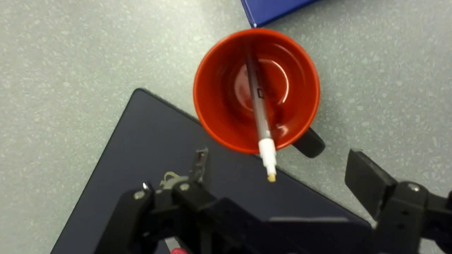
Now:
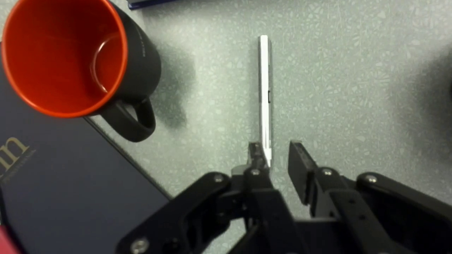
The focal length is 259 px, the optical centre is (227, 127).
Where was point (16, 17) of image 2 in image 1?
[201, 73]
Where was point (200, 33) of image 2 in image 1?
[329, 36]
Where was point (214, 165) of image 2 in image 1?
hidden
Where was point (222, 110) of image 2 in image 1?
[363, 105]
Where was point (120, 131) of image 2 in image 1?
[306, 152]
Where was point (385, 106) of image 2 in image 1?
out of view
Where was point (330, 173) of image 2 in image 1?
on the gripper
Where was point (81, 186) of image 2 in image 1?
[240, 201]
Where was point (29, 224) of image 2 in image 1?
hidden
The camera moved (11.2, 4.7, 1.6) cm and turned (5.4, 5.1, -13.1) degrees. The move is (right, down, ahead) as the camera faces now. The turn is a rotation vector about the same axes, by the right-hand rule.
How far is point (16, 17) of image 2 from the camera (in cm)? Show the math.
Match in image 1: (201, 73)
Lens distortion: small
With the camera's turn undone = (201, 73) rotated by (-5.4, -5.1, 13.1) degrees = (188, 90)
Parallax in x = 188 - 16 = 172 px
Pixels from centre = 188 - 227 = -39 px
Depth = (focal length * move right - pixels from centre * move ahead) / parallax = (259 * 11.2 - (-39) * 1.6) / 172 = (2900.8 - (-62.4)) / 172 = 2963.2 / 172 = 17.2 cm
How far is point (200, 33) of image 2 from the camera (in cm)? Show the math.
Match in image 1: (329, 36)
Lens distortion: small
With the camera's turn undone = (329, 36) rotated by (-5.4, -5.1, 13.1) degrees = (315, 86)
Parallax in x = 315 - 200 = 115 px
Pixels from centre = 315 - 227 = 88 px
Depth = (focal length * move right - pixels from centre * move ahead) / parallax = (259 * 11.2 - 88 * 1.6) / 115 = (2900.8 - 140.8) / 115 = 2760 / 115 = 24.0 cm
